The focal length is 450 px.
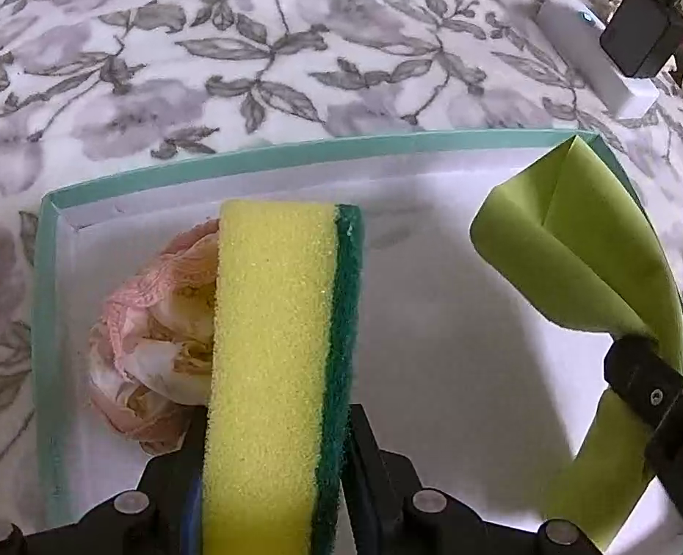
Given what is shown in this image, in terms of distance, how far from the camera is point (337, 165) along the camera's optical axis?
0.672ft

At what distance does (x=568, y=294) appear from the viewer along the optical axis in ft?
0.476

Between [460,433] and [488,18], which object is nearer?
[460,433]

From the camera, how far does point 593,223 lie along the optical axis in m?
0.144

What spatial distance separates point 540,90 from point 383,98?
0.124 m

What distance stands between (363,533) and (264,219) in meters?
0.066

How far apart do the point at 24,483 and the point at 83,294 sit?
9.0 cm

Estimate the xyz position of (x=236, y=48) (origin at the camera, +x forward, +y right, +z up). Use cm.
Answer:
(25.4, -6.2, 14.6)

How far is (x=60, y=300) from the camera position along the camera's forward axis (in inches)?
6.46

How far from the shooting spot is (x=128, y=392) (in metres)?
0.123

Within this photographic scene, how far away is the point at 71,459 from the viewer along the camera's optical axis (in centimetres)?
14.3

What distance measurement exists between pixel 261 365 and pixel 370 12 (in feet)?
0.953

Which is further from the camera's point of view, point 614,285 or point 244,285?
point 614,285

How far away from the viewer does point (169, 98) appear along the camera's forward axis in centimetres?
23.1

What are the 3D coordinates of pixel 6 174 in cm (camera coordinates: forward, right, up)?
(20.0, -18.7, 6.3)

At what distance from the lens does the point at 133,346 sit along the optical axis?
11.7cm

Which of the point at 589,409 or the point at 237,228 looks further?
the point at 589,409
